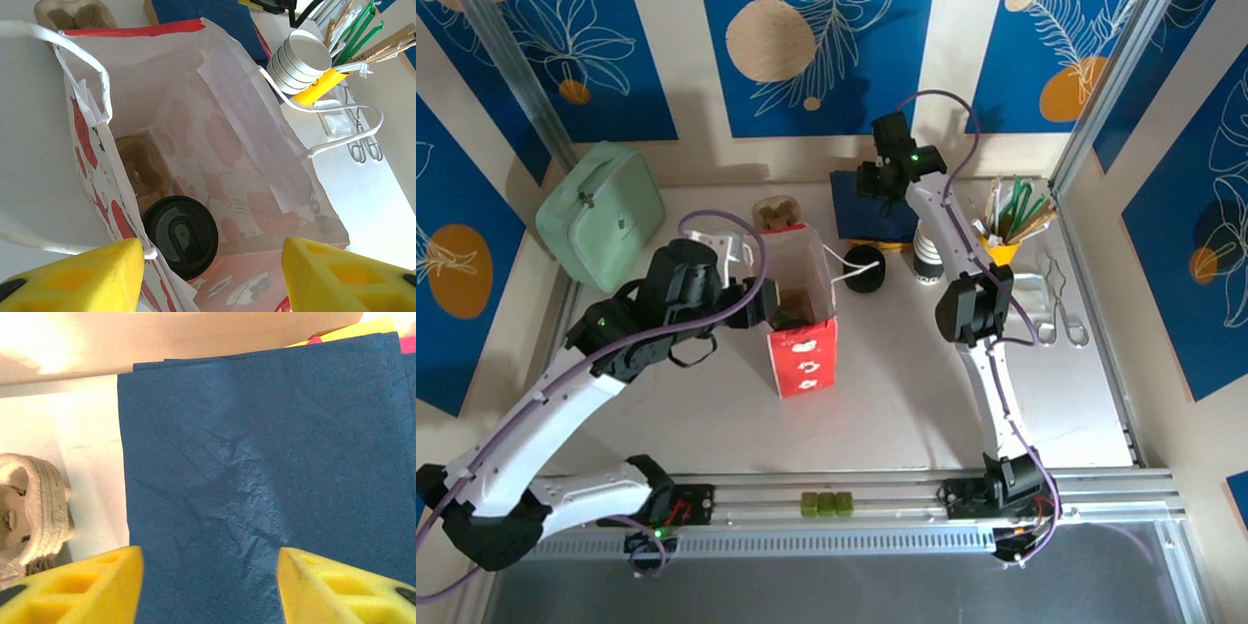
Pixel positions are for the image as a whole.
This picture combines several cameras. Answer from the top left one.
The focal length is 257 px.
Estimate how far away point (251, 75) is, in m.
0.21
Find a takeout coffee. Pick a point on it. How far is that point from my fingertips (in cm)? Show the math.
Where the fingertips would meet: pixel (212, 250), depth ≈ 9.4 cm
Takeout coffee: pixel (180, 235), depth ≈ 27.6 cm
Ahead = object depth - fingertip depth = 27.6 - 9.4 = 18.2 cm
Right of the fingertips ≈ -3.1 cm
Down from the fingertips ≈ 5.2 cm
Total distance = √(ahead² + right² + down²) = √(18.2² + (-3.1)² + 5.2²) = 19.2 cm
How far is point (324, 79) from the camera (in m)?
0.53
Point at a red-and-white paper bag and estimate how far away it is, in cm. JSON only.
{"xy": [253, 130], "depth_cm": 21.8}
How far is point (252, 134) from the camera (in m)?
0.22
